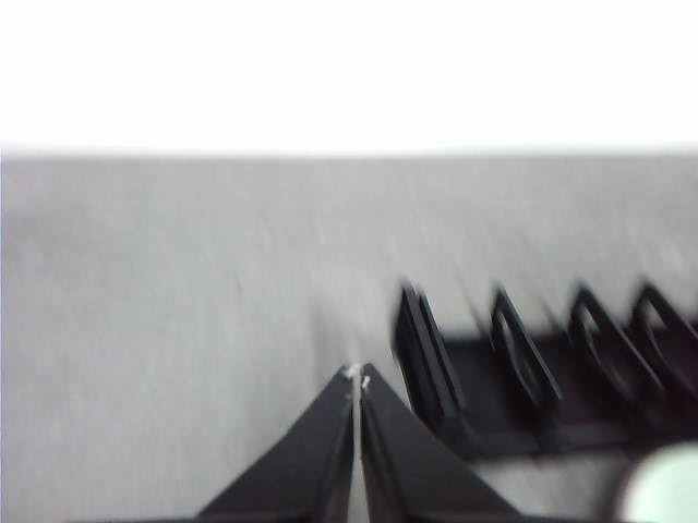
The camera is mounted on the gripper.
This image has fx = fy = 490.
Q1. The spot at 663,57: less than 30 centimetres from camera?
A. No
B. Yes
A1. A

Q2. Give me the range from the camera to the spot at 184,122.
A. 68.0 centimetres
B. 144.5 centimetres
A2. A

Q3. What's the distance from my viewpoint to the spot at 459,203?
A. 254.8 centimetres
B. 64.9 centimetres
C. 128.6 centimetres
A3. B

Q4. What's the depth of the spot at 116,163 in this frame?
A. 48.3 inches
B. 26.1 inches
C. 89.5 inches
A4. B

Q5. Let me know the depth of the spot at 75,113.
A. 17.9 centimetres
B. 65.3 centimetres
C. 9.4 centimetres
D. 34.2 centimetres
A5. B

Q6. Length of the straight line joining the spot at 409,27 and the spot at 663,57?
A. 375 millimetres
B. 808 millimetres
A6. A

